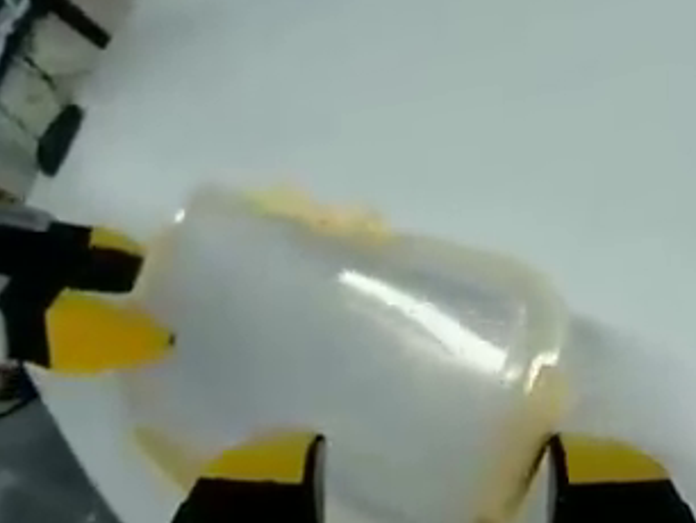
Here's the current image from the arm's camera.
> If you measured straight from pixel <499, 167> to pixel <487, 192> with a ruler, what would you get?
13 millimeters
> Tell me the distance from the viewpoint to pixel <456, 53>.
245 millimeters
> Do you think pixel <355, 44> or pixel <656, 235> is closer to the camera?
pixel <656, 235>
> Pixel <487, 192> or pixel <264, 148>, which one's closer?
pixel <487, 192>
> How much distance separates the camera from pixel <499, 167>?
210 millimeters
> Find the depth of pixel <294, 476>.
94 millimeters
